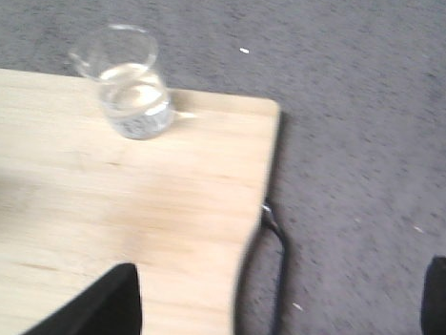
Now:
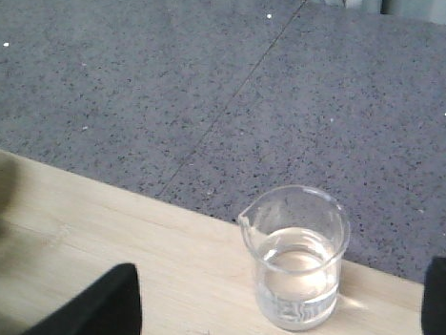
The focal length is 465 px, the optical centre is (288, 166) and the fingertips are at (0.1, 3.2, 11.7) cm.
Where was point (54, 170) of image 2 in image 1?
out of view
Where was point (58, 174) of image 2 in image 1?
out of view
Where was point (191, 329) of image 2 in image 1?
[62, 151]
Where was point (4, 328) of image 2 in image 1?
out of view
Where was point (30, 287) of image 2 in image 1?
out of view
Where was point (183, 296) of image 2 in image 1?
[52, 132]
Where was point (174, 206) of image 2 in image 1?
[34, 73]
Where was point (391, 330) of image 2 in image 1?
[215, 127]
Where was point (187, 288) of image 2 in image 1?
[54, 127]
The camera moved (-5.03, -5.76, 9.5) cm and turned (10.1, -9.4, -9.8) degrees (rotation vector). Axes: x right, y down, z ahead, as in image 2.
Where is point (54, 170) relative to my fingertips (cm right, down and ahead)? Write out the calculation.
In image 1: out of view, so can't triangulate
Estimated depth ≈ 32.3 cm
Right of the camera ≈ -16.0 cm
Down from the camera ≈ 0.3 cm
From the fingertips = (right, down, depth) − fingertips = (-16.0, 0.3, 32.3) − (0.1, 3.2, 11.7) = (-16.1, -2.9, 20.6) cm
Between the fingers? no
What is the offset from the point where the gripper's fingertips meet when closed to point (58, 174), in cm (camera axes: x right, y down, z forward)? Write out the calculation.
In image 1: out of view, so can't triangulate
Estimated depth ≈ 32.0 cm
Right of the camera ≈ -15.6 cm
Down from the camera ≈ 0.5 cm
From the fingertips = (right, down, depth) − fingertips = (-15.6, 0.5, 32.0) − (0.1, 3.2, 11.7) = (-15.7, -2.7, 20.3) cm
Between the fingers? no
